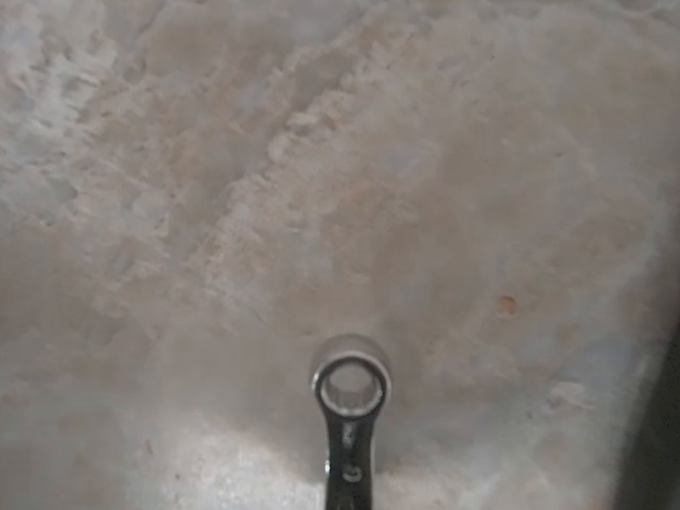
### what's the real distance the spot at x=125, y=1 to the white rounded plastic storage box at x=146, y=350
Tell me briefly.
I can't see the white rounded plastic storage box here.

